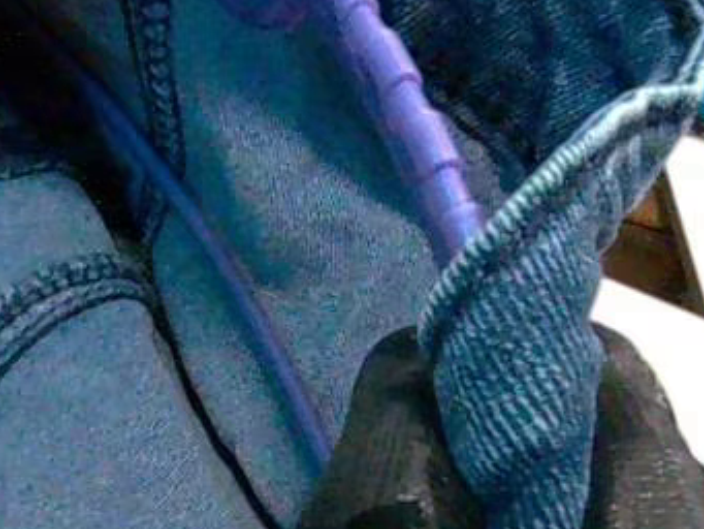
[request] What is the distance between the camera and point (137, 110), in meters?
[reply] 0.168
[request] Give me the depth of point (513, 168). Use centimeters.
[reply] 11.3
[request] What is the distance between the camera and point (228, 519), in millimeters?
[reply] 126
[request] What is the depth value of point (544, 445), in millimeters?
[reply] 61
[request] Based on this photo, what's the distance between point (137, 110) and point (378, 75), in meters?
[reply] 0.084
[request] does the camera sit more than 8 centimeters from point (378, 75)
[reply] Yes.
